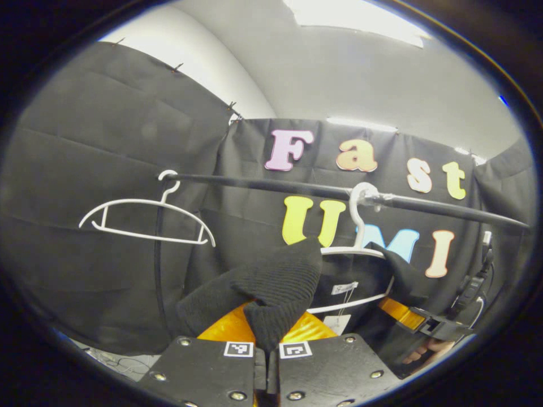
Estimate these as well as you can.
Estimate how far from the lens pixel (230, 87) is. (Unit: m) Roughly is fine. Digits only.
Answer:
1.35
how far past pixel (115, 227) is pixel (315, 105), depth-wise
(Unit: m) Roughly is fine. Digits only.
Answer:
1.45
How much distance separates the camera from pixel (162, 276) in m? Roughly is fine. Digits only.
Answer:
0.85
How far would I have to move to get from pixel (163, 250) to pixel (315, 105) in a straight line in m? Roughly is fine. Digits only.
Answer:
2.51
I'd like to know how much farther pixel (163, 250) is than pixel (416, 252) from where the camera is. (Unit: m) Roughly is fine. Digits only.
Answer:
0.25
